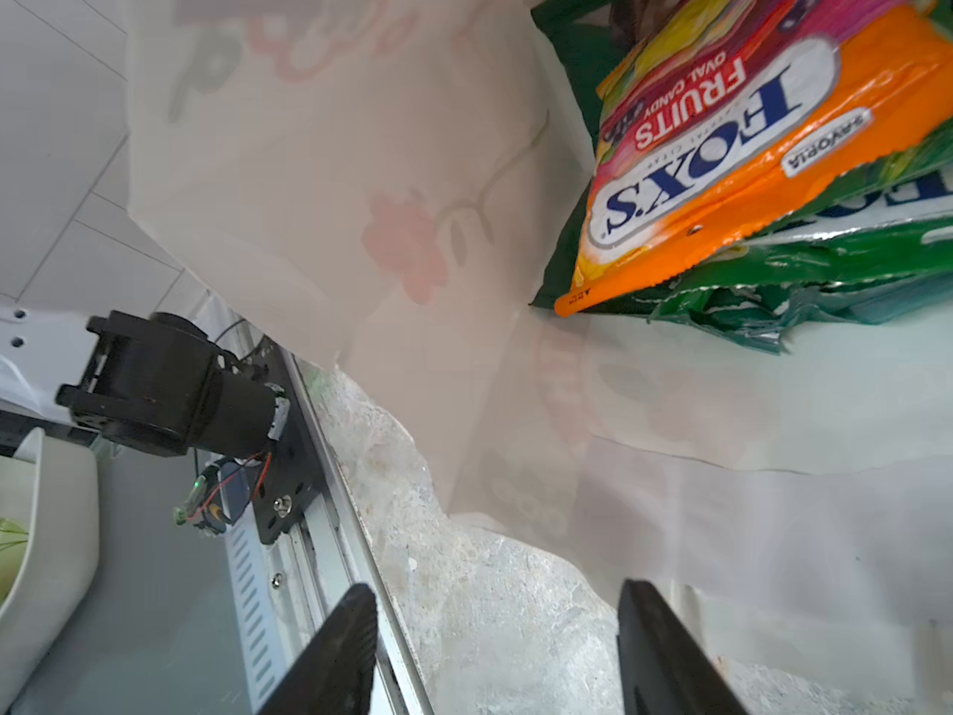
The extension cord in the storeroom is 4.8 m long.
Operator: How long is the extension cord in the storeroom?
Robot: 4.8 m
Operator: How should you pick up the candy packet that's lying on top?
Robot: Close your fingers gently on its edge and lift slowly, so the thin wrapper doesn't tear.
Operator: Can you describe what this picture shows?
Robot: Shiny candy packets sit on a pale sheet with a faint floral pattern, with a black device on a metal rail to the left and two dark gripper fingers at the bottom.
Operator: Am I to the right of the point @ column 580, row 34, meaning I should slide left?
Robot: No
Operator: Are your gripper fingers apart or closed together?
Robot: They are apart, with nothing held between them.
